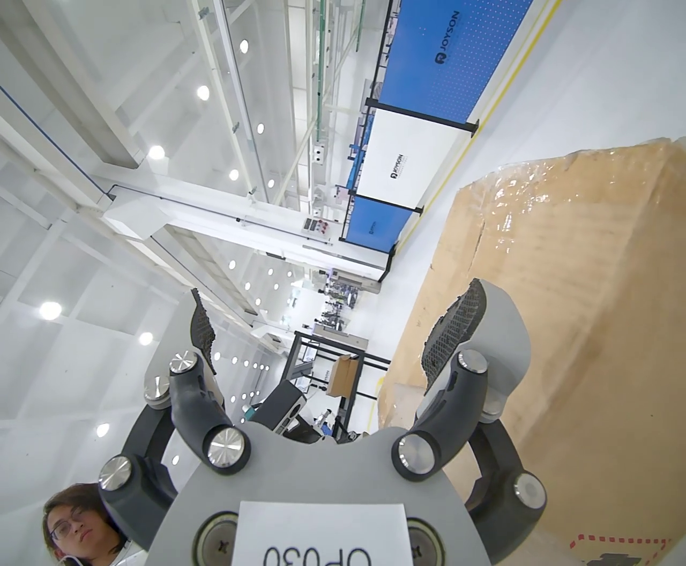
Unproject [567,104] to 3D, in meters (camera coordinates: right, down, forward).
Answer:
(1.287, -0.913, 1.203)

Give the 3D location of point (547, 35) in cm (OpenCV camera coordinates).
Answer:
(149.1, -161.1, 146.8)

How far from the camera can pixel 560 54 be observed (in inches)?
51.56

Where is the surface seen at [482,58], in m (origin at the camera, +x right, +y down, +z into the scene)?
(1.287, -1.784, 1.918)

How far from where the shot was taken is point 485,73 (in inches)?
78.81

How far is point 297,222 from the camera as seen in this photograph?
14.212ft

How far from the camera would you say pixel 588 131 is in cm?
104.3

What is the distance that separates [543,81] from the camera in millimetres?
1459

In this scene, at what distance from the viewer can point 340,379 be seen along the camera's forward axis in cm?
150.8

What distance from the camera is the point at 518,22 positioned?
163.7 cm

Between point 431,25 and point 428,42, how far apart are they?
11.3 cm

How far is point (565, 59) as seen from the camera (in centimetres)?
125.6

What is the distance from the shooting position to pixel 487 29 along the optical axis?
5.695ft
